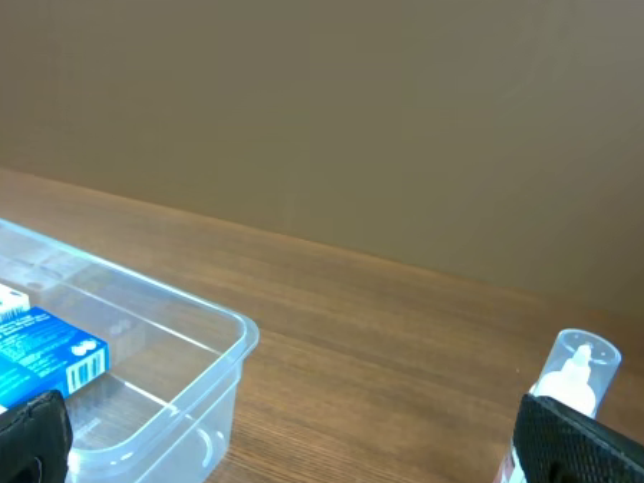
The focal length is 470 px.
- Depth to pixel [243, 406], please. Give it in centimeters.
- 35.3 centimetres
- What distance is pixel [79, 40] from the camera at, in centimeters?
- 64.7 centimetres
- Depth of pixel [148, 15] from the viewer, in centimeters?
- 60.5 centimetres
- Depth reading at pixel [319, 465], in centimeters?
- 31.4 centimetres
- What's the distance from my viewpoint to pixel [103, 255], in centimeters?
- 54.2 centimetres
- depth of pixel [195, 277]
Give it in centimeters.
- 52.4 centimetres
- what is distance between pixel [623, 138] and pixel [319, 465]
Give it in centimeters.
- 46.2 centimetres
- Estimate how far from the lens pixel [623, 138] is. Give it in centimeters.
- 50.9 centimetres
